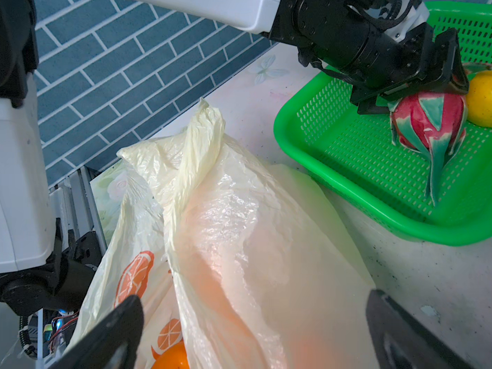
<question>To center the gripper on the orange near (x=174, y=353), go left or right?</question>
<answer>left</answer>
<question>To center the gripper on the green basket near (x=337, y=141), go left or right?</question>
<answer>right</answer>
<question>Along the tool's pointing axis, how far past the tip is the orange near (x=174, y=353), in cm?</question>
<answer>7.8</answer>
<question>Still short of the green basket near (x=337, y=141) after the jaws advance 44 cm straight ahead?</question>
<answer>Nope</answer>
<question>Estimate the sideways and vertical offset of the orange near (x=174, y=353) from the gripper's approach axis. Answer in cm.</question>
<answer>left: 7.9, down: 18.4</answer>
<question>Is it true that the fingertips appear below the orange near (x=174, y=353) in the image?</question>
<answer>Nope</answer>
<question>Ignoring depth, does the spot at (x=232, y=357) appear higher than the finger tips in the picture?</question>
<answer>Nope</answer>
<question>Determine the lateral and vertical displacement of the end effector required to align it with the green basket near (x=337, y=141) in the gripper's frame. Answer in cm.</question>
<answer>right: 15.4, down: 5.6</answer>
